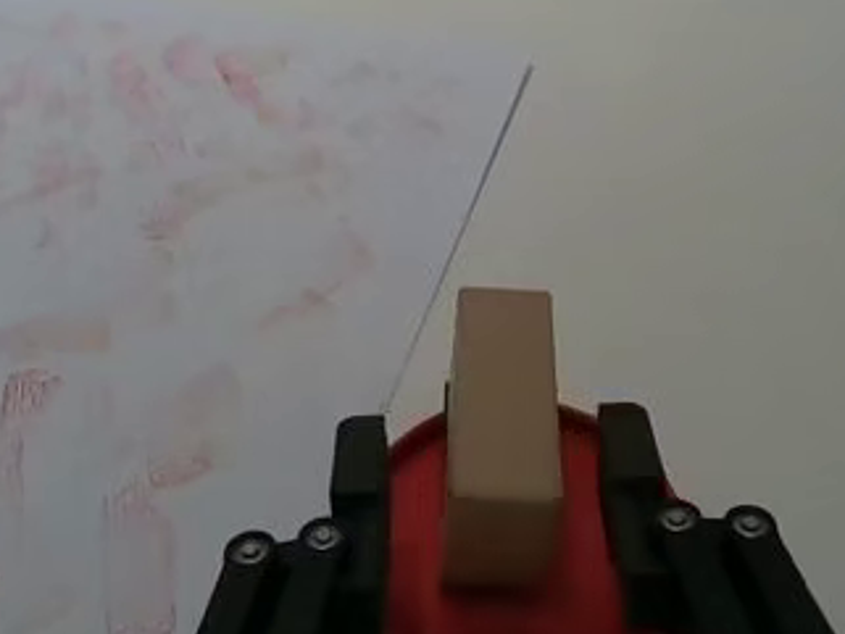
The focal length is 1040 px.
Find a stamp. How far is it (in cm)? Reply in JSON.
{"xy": [498, 430], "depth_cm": 16.2}
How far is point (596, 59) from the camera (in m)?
0.346
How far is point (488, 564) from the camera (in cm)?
16.3
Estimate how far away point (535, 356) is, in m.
0.170
